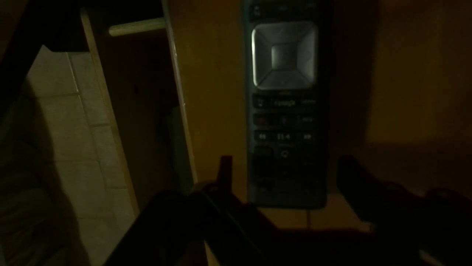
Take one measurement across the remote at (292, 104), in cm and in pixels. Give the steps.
Real size ~ 3.8 cm
Opposite edges: (246, 106), (323, 104)
Size in pixels = sqrt((323 - 246)**2 + (106 - 104)**2) = 77 px
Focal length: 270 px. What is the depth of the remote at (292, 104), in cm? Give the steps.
Distance from the camera = focal length * real size / size in pixels = 270 * 3.8 / 77 = 13.3 cm
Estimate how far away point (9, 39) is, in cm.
33.1
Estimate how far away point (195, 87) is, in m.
0.185
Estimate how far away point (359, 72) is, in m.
0.166
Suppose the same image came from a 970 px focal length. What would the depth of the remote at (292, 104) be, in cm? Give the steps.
Distance from the camera = focal length * real size / size in pixels = 970 * 3.8 / 77 = 47.9 cm
